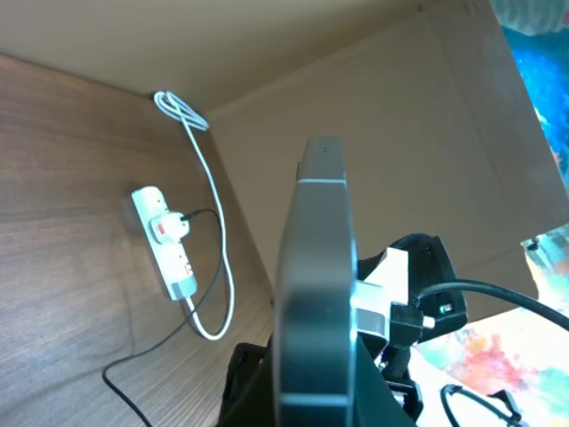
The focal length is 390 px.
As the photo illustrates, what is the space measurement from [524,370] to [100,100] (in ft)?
8.539

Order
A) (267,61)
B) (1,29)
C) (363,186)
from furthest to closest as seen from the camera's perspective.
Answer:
1. (363,186)
2. (267,61)
3. (1,29)

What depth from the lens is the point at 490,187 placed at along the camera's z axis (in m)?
0.879

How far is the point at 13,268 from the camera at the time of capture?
0.457 metres

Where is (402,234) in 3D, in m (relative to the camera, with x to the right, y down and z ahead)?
(0.300, 0.053, 0.953)

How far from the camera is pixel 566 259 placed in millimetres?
2030

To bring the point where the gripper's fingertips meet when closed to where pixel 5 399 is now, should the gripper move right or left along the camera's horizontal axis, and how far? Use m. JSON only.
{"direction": "left", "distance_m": 0.281}

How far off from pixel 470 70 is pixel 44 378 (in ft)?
3.201

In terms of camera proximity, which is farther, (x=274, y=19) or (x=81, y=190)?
(x=274, y=19)

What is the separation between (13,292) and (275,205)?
670 millimetres

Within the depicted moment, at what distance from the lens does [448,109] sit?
0.897 metres

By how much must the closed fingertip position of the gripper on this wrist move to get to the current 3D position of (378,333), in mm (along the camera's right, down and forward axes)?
(29, 14, 54)

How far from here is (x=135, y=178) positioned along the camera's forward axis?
28.01 inches

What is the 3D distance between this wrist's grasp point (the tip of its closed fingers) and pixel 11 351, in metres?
0.451

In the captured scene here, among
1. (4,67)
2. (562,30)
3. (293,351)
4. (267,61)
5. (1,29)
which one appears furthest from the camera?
(562,30)

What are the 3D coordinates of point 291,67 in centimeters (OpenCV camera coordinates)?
(1.8, -37.1, 97.6)

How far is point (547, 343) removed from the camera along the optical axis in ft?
7.042

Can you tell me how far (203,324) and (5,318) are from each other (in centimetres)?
34.8

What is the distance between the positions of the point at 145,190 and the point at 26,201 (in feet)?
0.661

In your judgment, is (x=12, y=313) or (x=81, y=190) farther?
(x=81, y=190)

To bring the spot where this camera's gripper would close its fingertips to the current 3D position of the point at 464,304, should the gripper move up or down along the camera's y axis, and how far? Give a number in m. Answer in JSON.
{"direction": "down", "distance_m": 0.024}

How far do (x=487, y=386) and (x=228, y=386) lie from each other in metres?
2.627

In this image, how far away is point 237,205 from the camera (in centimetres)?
106.4

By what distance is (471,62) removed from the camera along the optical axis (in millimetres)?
871

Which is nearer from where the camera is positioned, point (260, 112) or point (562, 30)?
point (260, 112)

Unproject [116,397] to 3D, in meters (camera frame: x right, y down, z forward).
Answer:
(-0.214, 0.237, 0.511)

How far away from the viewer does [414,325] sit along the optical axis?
15.9cm
